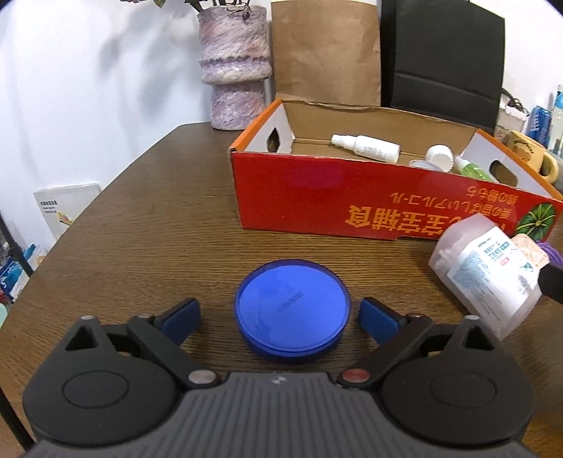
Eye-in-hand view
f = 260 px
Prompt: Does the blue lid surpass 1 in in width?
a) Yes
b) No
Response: a)

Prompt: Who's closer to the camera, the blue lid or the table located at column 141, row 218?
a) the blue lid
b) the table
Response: a)

